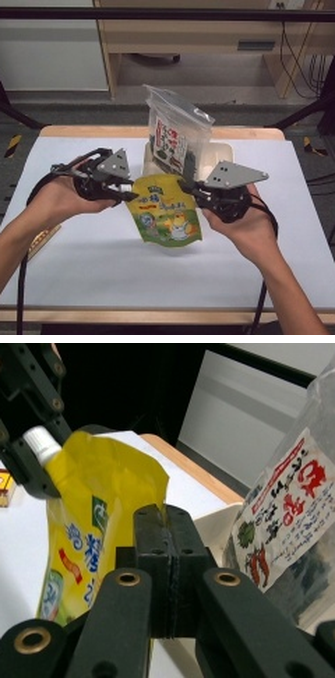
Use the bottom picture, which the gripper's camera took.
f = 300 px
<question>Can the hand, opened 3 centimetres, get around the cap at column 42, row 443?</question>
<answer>yes</answer>
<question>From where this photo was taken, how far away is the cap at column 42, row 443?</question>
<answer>175 millimetres</answer>
